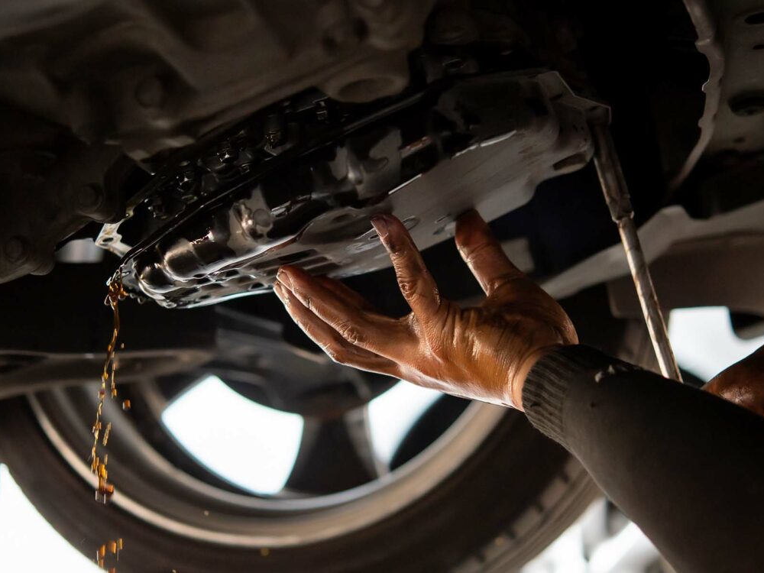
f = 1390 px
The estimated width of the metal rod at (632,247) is 0.01 m.
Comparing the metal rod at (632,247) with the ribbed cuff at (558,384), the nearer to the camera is the ribbed cuff.
